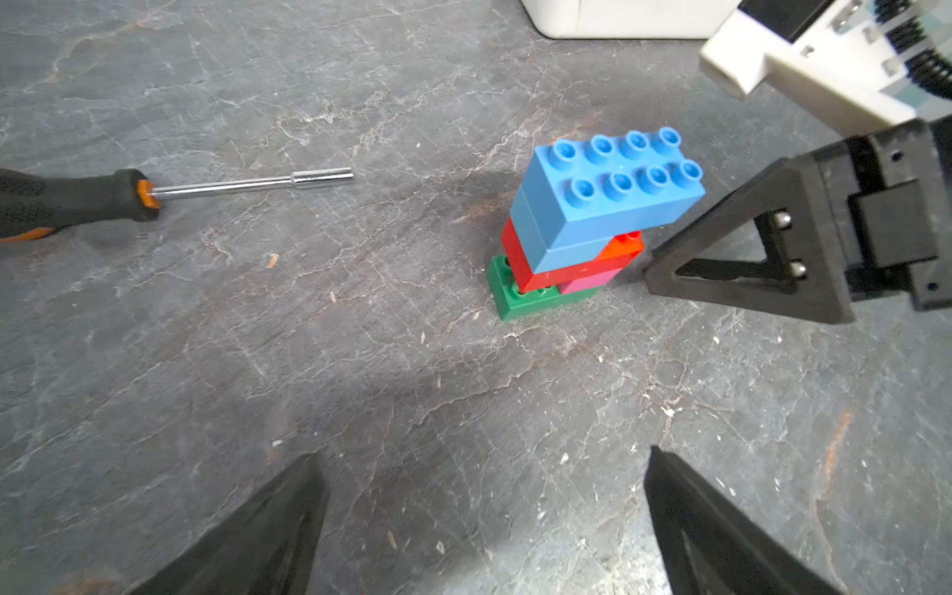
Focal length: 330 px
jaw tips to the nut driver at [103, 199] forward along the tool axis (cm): 9.5
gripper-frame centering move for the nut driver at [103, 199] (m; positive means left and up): [0.177, 0.054]
